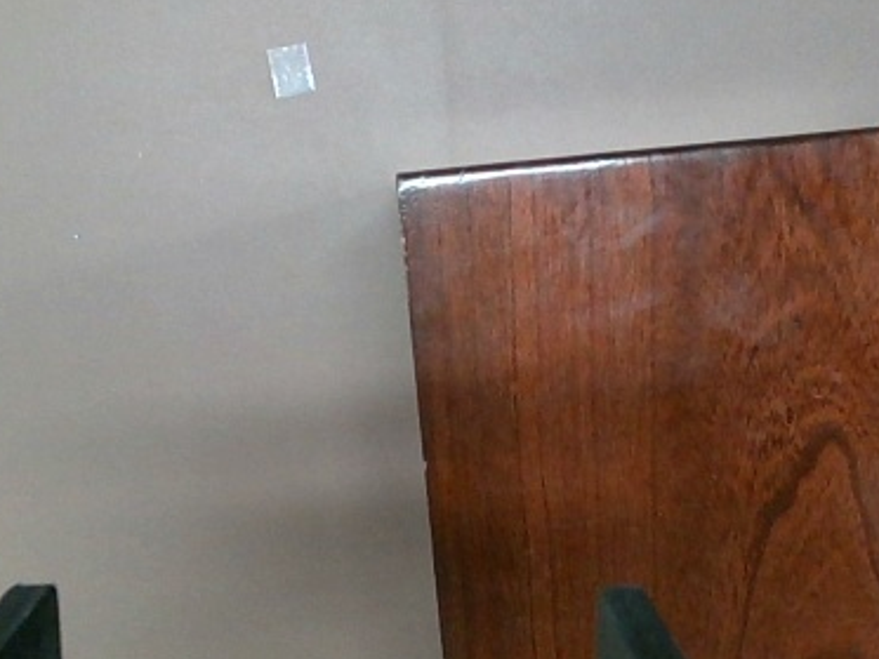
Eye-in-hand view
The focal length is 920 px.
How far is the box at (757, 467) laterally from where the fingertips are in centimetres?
15.3 cm right
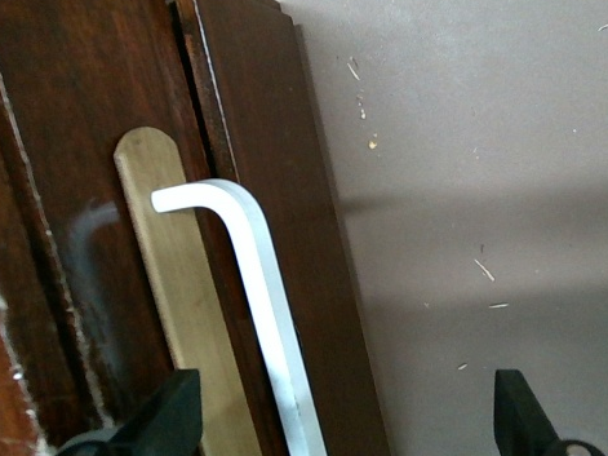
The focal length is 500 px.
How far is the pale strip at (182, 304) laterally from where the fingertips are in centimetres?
5.3 cm left
